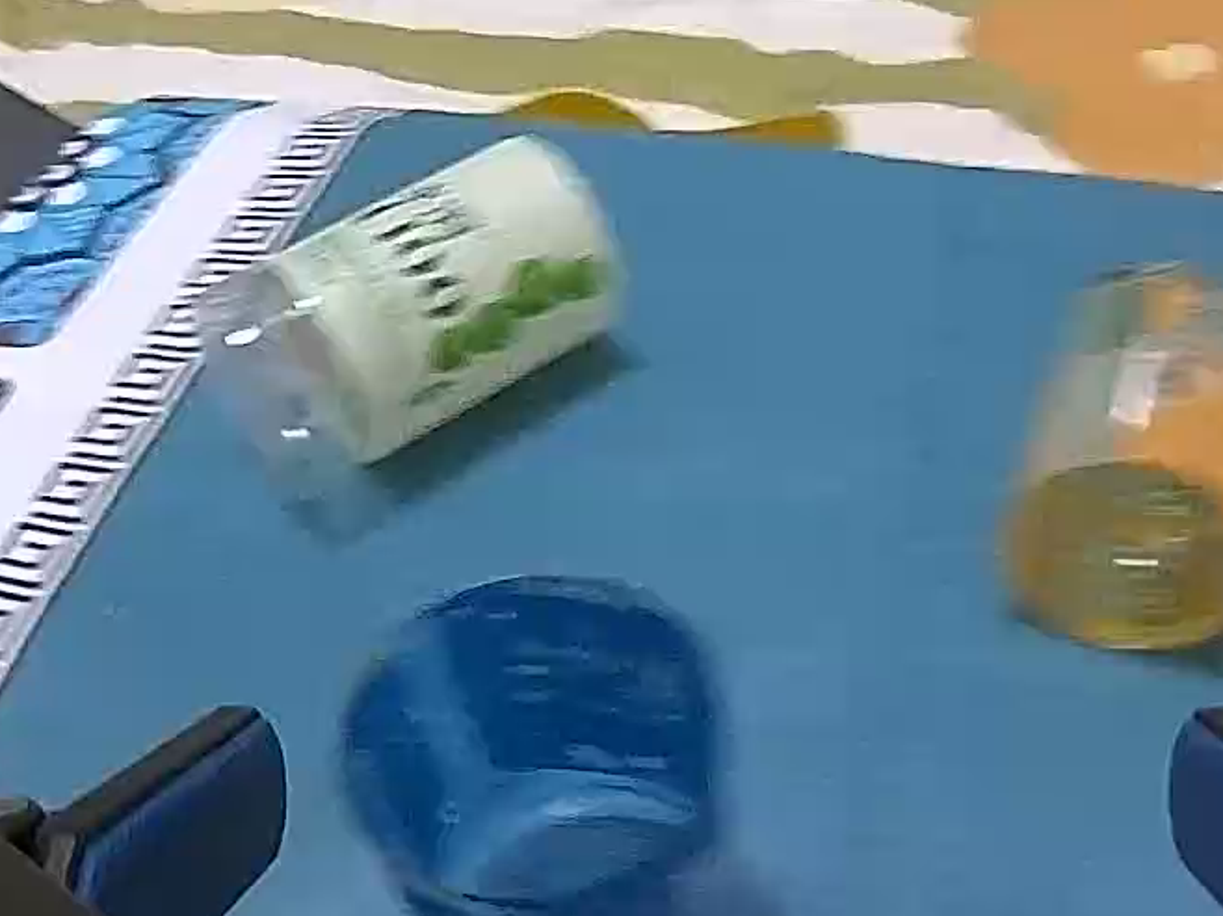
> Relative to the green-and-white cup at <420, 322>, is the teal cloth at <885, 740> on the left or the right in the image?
Right.
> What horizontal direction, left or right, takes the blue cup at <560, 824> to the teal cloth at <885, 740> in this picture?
Right.
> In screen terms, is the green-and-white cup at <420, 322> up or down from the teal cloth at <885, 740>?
Up.
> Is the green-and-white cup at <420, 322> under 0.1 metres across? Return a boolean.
True
